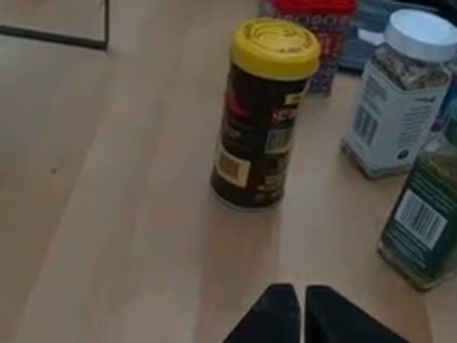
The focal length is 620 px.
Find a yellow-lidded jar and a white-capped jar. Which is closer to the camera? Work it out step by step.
Yellow-lidded jar: at (274, 44), depth ≈ 32.7 cm
White-capped jar: at (404, 80), depth ≈ 38.2 cm
Compare the depths: 32.7 < 38.2
Answer: yellow-lidded jar
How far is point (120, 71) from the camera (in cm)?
48.4
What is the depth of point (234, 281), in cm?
34.4
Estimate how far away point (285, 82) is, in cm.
32.9
